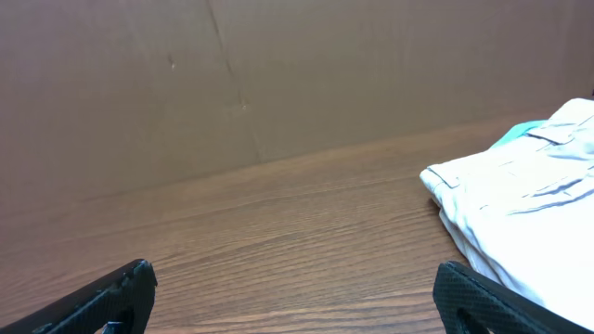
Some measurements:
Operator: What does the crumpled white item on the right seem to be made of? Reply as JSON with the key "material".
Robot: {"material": "fabric"}
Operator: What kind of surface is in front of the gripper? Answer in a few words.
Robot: A brown wood-grain surface
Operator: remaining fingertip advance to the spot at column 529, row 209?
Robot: 173 millimeters
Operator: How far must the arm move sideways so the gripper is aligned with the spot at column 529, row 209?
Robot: right: 225 millimeters
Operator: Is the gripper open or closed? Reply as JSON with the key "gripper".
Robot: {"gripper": "open"}
